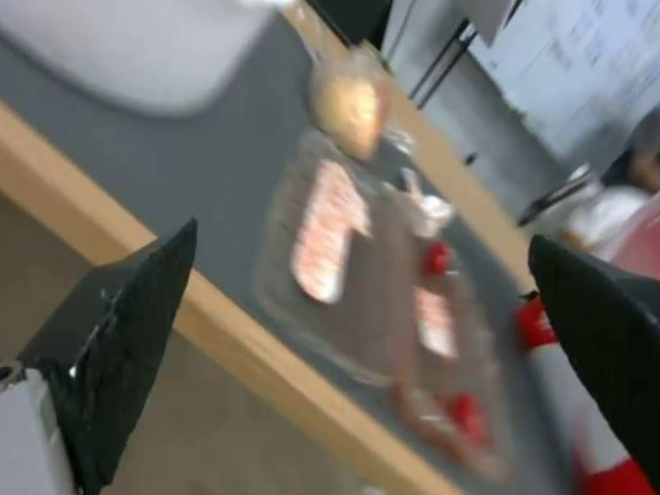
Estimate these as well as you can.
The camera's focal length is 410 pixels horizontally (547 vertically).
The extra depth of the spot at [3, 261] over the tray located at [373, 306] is 57.8 cm.
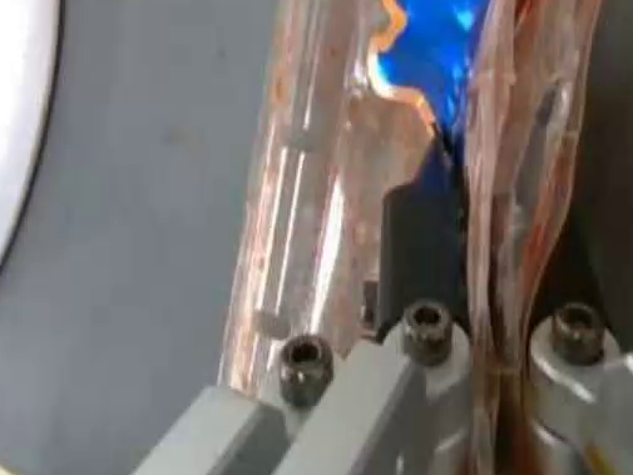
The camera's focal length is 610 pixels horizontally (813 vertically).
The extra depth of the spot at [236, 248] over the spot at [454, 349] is 9.1 cm.
